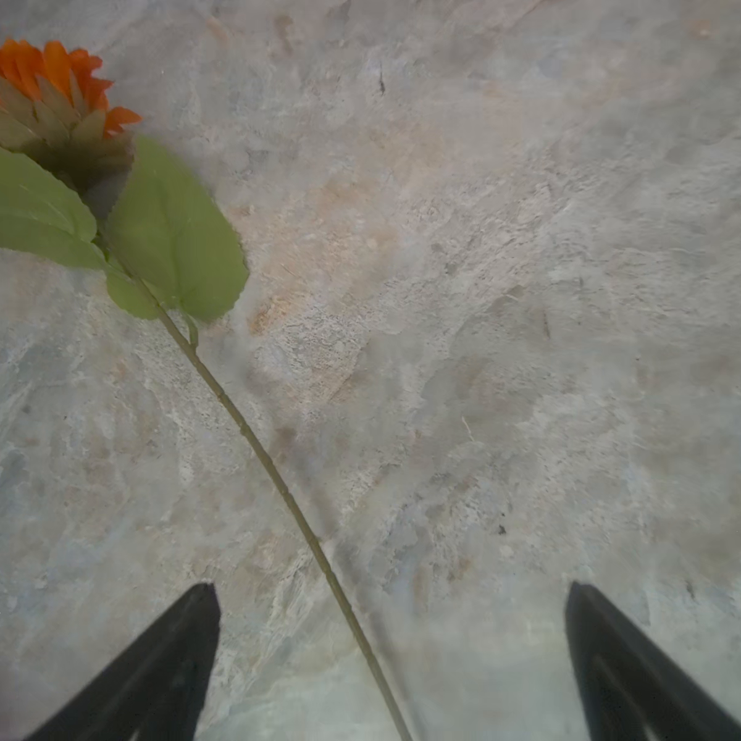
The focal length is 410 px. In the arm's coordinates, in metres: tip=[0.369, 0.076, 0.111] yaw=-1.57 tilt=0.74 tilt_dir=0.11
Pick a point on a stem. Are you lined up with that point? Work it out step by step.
Stem: pixel (166, 320)
Spot straight below the gripper: (420, 551)
Error right in the image ≈ -0.134 m
Error up in the image ≈ 0.105 m
Image right, in the arm's axes = (cos(yaw), sin(yaw)) = (cos(-1.57), sin(-1.57)) = (0.001, -1.000)
Image up, in the arm's axes = (-sin(yaw), cos(yaw)) = (1.000, 0.001)
Move = error right × image right + error up × image up = -0.134 × (0.001, -1.000) + 0.105 × (1.000, 0.001) = (0.105, 0.134) m
Goal = tip + move = (0.369, 0.076) + (0.105, 0.134) = (0.474, 0.210) m
Distance to move = √(0.105² + 0.134²) = 0.170 m
Lined up (within 0.02 m)? 0.170 ≥ 0.02, so no
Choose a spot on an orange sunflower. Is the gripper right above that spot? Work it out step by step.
Orange sunflower: pixel (13, 96)
Spot straight below the gripper: (420, 551)
Error right in the image ≈ -0.184 m
Error up in the image ≈ 0.187 m
Image right, in the arm's axes = (cos(yaw), sin(yaw)) = (cos(-1.57), sin(-1.57)) = (0.001, -1.000)
Image up, in the arm's axes = (-sin(yaw), cos(yaw)) = (1.000, 0.001)
Move = error right × image right + error up × image up = -0.184 × (0.001, -1.000) + 0.187 × (1.000, 0.001) = (0.187, 0.184) m
Goal = tip + move = (0.369, 0.076) + (0.187, 0.184) = (0.556, 0.260) m
Distance to move = √(0.187² + 0.184²) = 0.262 m
Lined up (within 0.02 m)? 0.262 ≥ 0.02, so no
